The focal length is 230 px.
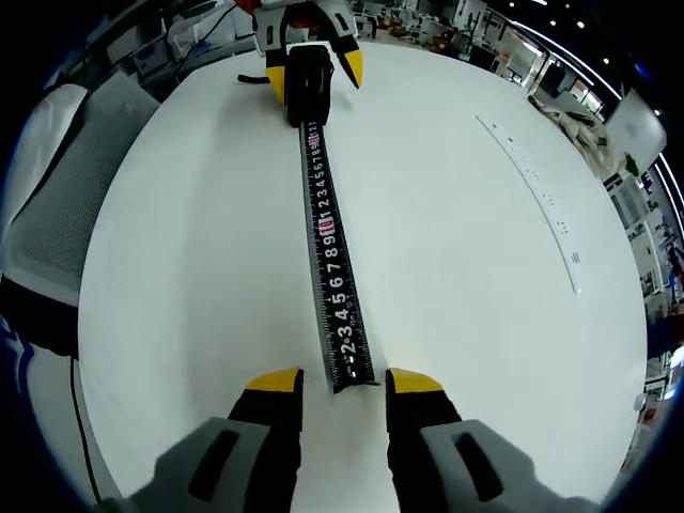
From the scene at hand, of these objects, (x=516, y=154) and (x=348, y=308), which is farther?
(x=516, y=154)

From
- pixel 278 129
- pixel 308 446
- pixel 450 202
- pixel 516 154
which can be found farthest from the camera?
pixel 516 154

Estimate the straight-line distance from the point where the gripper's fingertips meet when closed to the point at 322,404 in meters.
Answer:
0.031

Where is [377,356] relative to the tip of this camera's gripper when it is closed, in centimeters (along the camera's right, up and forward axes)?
(1.6, 0.4, 0.7)

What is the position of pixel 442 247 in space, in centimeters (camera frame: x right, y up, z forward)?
(7.4, 1.3, 16.3)

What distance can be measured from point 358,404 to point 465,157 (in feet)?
0.843

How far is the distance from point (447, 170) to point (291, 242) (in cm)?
16.4

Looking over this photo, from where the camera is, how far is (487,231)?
0.567ft

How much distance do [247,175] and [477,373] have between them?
246 millimetres

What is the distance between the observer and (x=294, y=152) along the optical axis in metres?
0.190

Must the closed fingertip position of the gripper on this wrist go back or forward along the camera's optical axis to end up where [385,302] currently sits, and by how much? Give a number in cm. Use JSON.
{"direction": "forward", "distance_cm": 1.9}

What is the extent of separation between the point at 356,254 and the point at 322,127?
0.443 feet

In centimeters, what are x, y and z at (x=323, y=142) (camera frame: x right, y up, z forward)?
(-2.1, 10.9, 18.1)

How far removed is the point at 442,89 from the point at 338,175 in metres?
0.317

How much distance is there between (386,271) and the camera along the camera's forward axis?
15.3cm

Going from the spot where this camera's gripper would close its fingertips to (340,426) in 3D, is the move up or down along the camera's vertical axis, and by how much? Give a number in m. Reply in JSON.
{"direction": "down", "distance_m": 0.039}

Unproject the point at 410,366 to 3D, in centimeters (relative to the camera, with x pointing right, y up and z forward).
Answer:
(4.1, -6.5, 13.1)

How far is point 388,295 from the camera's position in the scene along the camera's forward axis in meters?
0.147

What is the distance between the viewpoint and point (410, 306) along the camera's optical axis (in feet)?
0.476

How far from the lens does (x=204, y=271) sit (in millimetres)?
144

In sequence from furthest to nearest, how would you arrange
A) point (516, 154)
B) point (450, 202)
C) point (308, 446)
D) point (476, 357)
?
point (516, 154) > point (450, 202) > point (476, 357) > point (308, 446)

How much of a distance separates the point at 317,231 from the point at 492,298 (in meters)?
0.143

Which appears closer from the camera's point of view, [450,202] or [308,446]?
[308,446]

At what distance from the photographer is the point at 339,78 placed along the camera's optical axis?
265 millimetres

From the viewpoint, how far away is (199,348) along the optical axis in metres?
0.124

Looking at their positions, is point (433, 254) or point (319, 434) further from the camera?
point (433, 254)

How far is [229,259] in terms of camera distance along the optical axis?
0.488 ft
